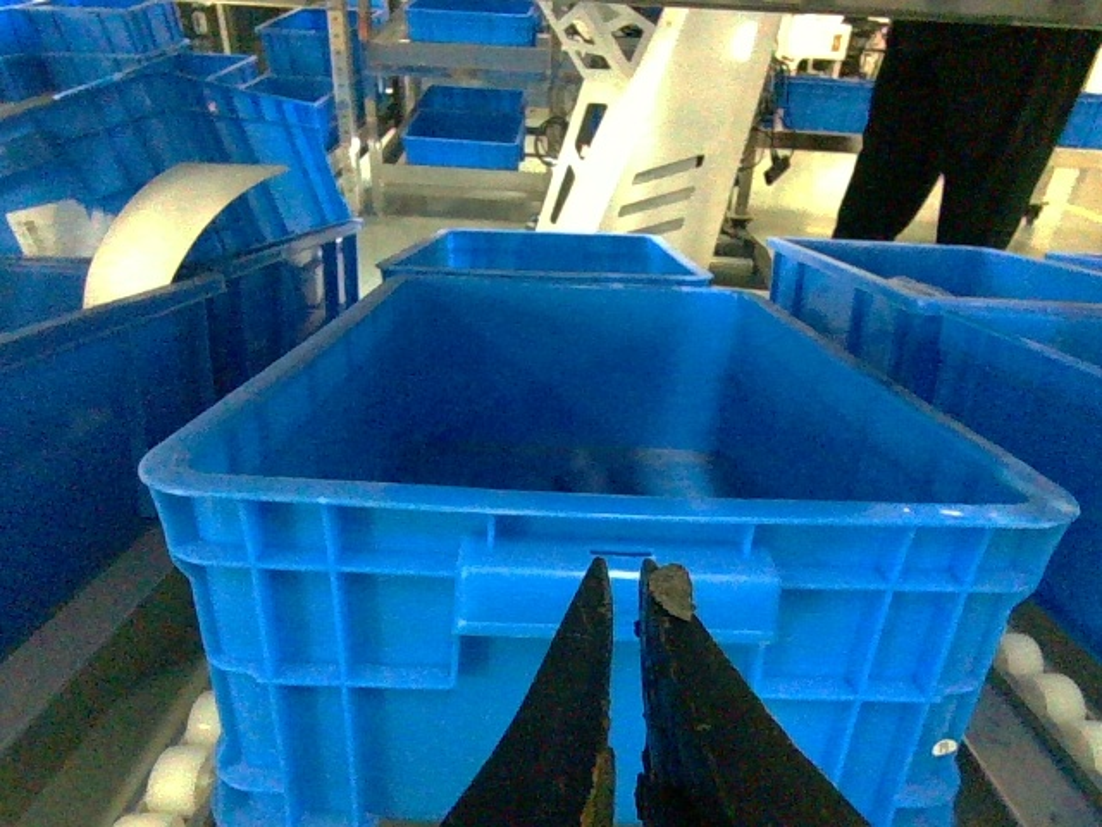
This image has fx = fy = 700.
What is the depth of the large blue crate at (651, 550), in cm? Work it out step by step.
Actual span: about 29.5 cm
Opposite edges: (171, 552), (1051, 550)
Apparent span = sqrt((1051 - 171)^2 + (552 - 550)^2) = 880 px
Distance from the camera = focal length * actual span / apparent span = 700 * 29.5 / 880 = 23.5 cm
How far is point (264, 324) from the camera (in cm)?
70.4
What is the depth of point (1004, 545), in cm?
23.2
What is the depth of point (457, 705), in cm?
25.8
